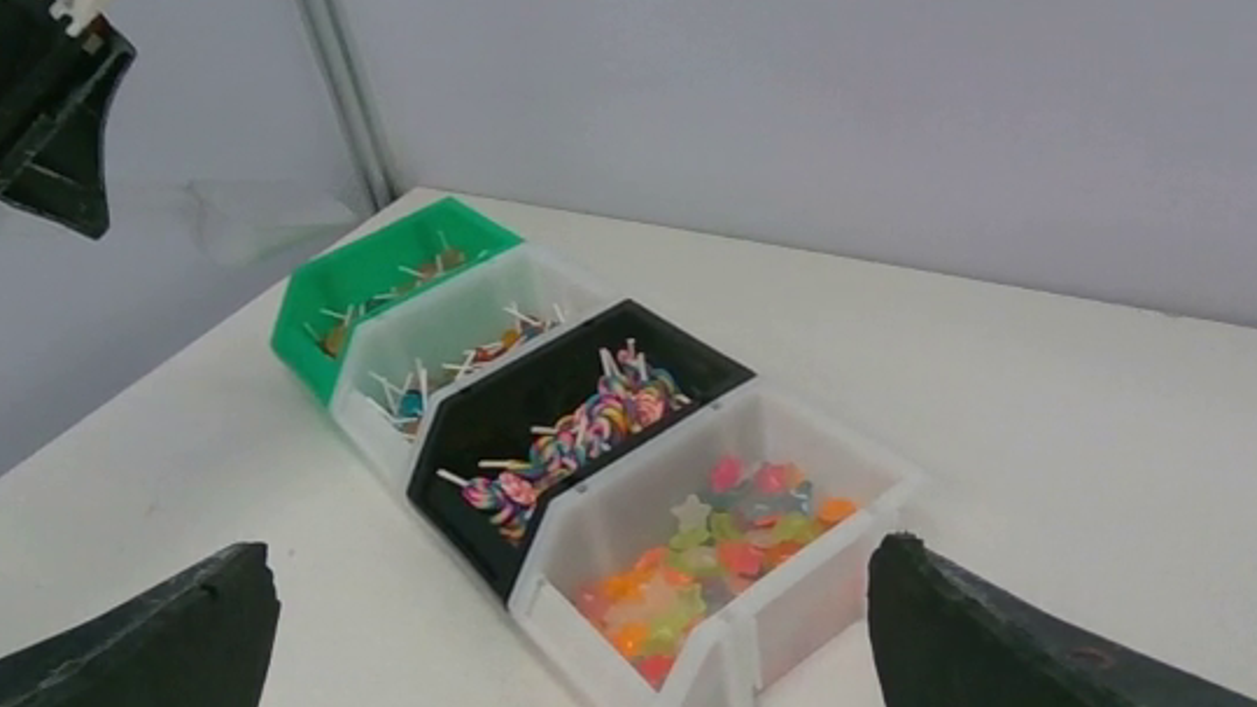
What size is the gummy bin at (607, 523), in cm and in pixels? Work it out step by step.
Real size: about 18.9 cm
Edges: (570, 687), (847, 430)
Size in the image = sqrt((847 - 570)^2 + (687 - 430)^2) = 378 px
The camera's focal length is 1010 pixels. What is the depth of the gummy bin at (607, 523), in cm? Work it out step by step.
Depth = focal length * real size / size in the image = 1010 * 18.9 / 378 = 50.5 cm
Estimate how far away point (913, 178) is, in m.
0.701
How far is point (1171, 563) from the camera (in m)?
0.501
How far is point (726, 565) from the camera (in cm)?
53.3
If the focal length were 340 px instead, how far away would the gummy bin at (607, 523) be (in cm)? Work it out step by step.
Depth = focal length * real size / size in the image = 340 * 18.9 / 378 = 17.0 cm
